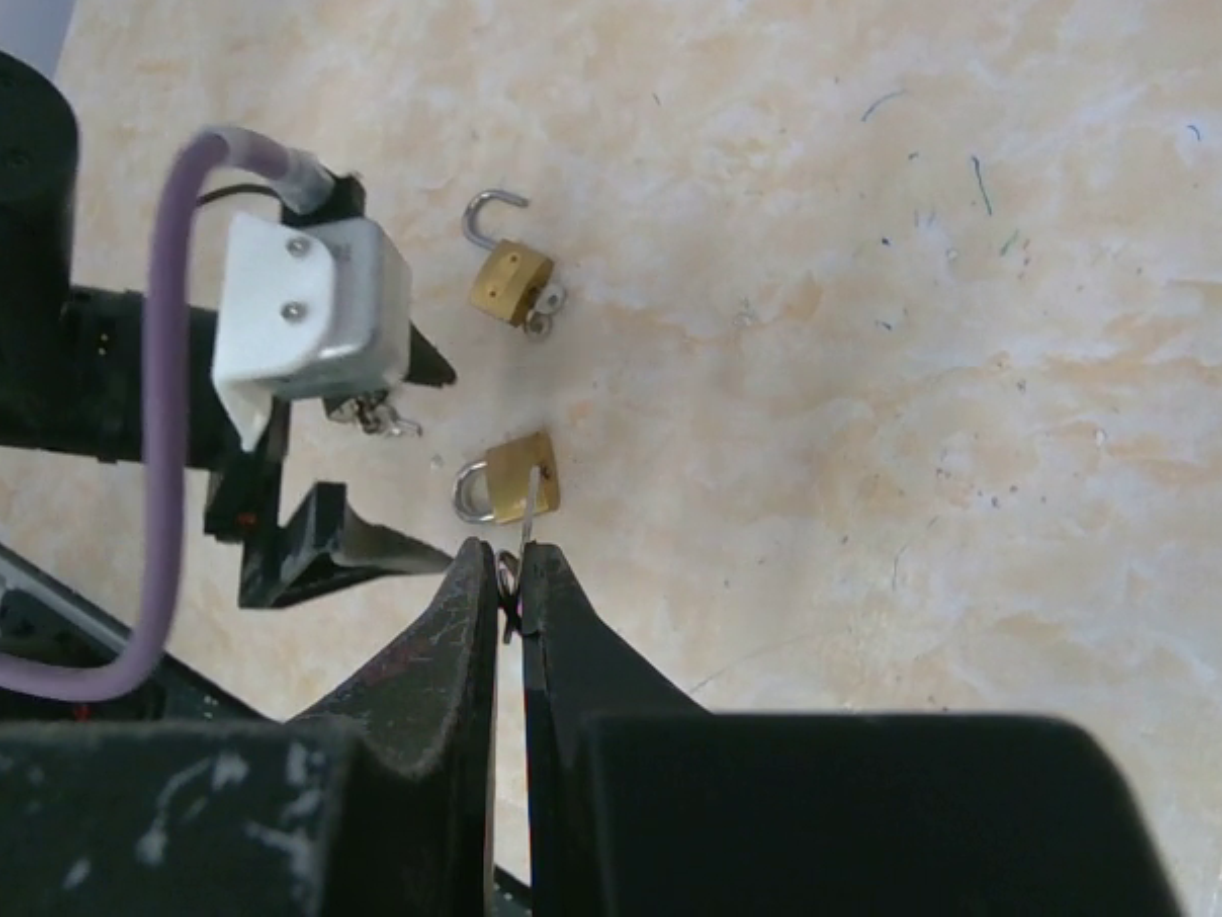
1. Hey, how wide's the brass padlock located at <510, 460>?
~0.036 m
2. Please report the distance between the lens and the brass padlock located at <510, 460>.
~0.417 m
